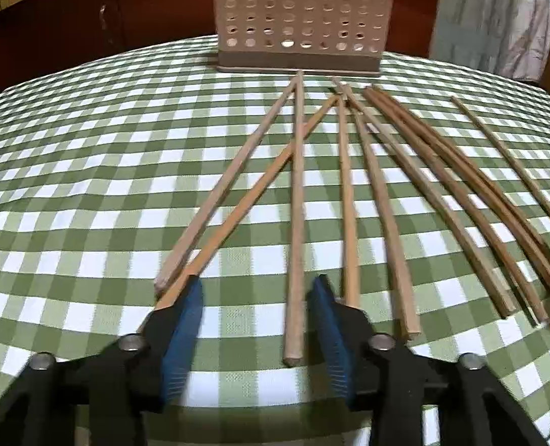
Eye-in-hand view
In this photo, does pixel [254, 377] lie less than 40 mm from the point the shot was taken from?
No
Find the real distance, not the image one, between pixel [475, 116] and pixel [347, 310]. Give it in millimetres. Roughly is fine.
About 283 mm
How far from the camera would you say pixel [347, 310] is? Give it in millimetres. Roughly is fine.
About 97 mm
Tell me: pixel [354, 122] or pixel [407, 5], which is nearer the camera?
Pixel [354, 122]
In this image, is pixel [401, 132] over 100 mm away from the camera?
Yes
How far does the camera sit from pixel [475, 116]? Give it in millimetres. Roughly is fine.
About 261 mm
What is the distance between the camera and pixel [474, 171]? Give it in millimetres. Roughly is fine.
About 187 mm
